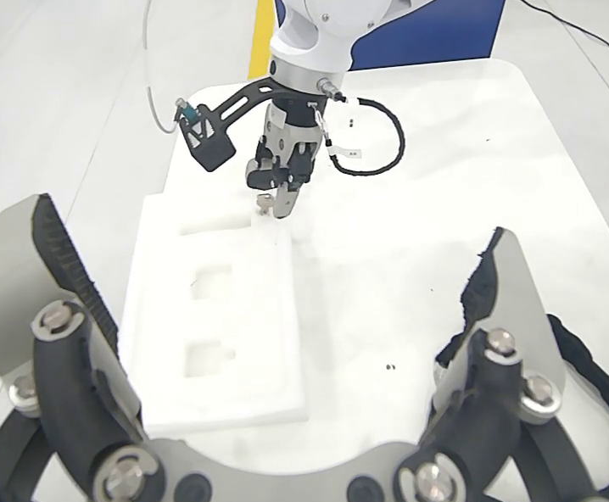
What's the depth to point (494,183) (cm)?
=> 56.0 centimeters
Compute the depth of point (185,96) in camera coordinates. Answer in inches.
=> 66.8 inches
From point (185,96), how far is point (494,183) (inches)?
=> 59.1 inches
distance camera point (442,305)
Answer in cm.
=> 47.8 centimeters
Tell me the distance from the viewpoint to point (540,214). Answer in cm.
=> 52.7 centimeters
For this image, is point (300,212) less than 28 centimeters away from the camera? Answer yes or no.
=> no
